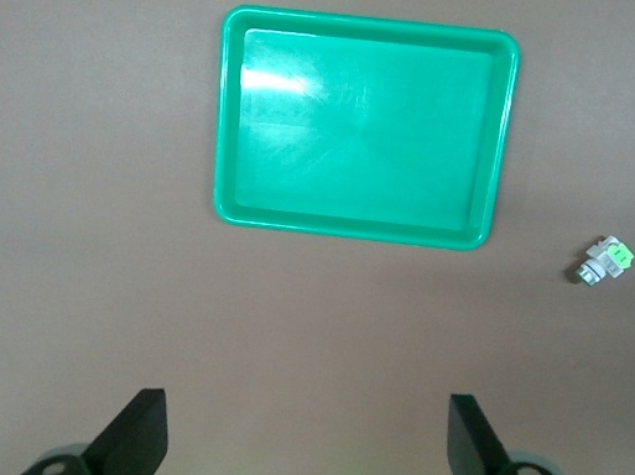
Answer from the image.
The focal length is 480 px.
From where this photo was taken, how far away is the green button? Looks like 583mm.
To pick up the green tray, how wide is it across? The green tray: about 336mm.
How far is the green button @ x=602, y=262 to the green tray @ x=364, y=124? approx 336mm
